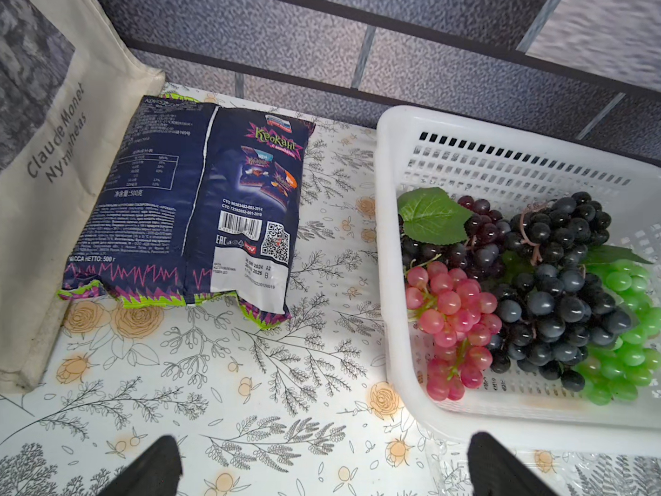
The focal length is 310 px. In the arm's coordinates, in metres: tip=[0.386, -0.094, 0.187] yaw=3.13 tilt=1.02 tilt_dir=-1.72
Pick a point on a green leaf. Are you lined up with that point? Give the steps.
Green leaf: at (434, 217)
Going straight down, the gripper lands at: (271, 459)
Gap right in the picture ≈ 0.136 m
Gap up in the picture ≈ 0.188 m
Picture right, in the arm's axes = (cos(yaw), sin(yaw)) = (cos(3.13), sin(3.13)) = (-1.000, 0.012)
Picture up, in the arm's axes = (-sin(yaw), cos(yaw)) = (-0.012, -1.000)
Move = gap right * picture right + gap up * picture up = 0.136 * (-1.000, 0.012) + 0.188 * (-0.012, -1.000) = (-0.138, -0.186) m
Goal = tip + move = (0.386, -0.094) + (-0.138, -0.186) = (0.248, -0.280) m
Distance to move = sqrt((-0.138)^2 + (-0.186)^2) = 0.232 m
Lined up (within 0.02 m)? 0.232 >= 0.02, so no
